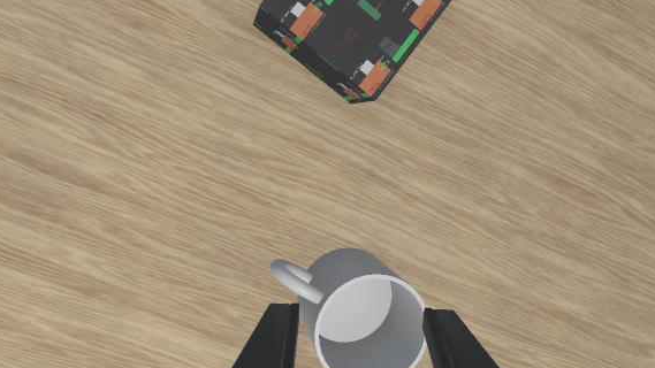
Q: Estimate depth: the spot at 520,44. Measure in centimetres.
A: Around 45.7 centimetres.
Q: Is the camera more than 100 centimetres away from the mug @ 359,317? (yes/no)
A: No.
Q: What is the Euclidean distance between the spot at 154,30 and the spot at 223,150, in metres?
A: Around 0.100 metres.
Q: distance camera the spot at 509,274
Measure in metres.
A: Around 0.478 metres.
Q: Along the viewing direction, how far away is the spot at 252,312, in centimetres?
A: Around 43.9 centimetres.
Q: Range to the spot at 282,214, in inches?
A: Around 17.1 inches.
